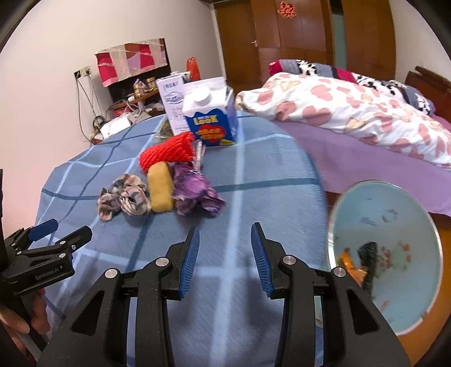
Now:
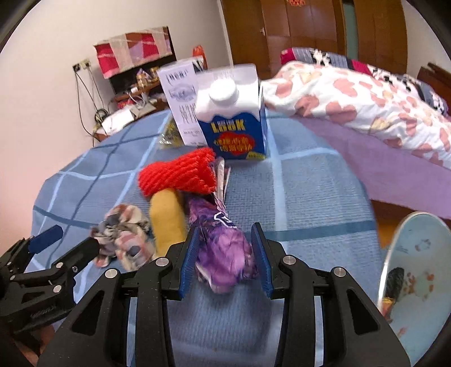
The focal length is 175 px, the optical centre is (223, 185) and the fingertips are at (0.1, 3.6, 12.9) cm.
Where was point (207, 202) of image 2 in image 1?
[187, 165]
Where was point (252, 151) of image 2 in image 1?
[224, 138]
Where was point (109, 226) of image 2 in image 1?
[116, 187]
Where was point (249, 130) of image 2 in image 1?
[219, 122]
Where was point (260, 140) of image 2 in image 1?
[227, 128]
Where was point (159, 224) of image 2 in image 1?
[153, 181]
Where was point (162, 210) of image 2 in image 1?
[156, 172]
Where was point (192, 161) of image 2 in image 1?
[178, 139]
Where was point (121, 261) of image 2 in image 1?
[124, 207]
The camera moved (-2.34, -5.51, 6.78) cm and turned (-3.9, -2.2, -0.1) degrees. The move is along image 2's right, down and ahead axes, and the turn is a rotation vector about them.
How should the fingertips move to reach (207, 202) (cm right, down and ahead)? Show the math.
Same point in image 1: (187, 165)
Lens distortion: small
Without the rotation = (187, 165) rotated by (3.9, 2.2, 0.1) degrees = (194, 153)
Disparity in y = 153 − 202 = -49 px
Pixels from centre = 153 − 185 = -32 px
Depth = (focal length × move down − pixels from centre × move ahead) ÷ disparity = (175 × (-5.51) − (-32) × 6.78) ÷ (-49) = (-964.25 − (-216.96)) ÷ (-49) = -747.29 ÷ (-49) = 15.3 cm
Right of the camera = (x − centre x) × depth ÷ focal length = (207 − 223) × 15.3 ÷ 175 = -1.4 cm
Down from the camera = (y − centre y) × depth ÷ focal length = (202 − 185) × 15.3 ÷ 175 = 1.5 cm
From the fingertips = (right, down, depth) − fingertips = (-1.4, 1.5, 15.3) − (0.1, 3.6, 12.9) = (-1.5, -2.1, 2.4) cm
Between the fingers? no
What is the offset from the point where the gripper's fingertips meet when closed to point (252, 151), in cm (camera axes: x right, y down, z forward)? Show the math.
Same point in image 1: (224, 138)
Lens distortion: small
Without the rotation = (224, 138) rotated by (3.9, 2.2, 0.1) degrees = (231, 125)
Disparity in y = 125 − 151 = -26 px
Pixels from centre = 125 − 185 = -60 px
Depth = (focal length × move down − pixels from centre × move ahead) ÷ disparity = (175 × (-5.51) − (-60) × 6.78) ÷ (-26) = (-964.25 − (-406.8)) ÷ (-26) = -557.45 ÷ (-26) = 21.4 cm
Right of the camera ≈ 3.6 cm
Down from the camera ≈ -4.3 cm
From the fingertips = (right, down, depth) − fingertips = (3.6, -4.3, 21.4) − (0.1, 3.6, 12.9) = (3.5, -7.9, 8.5) cm
Between the fingers? no
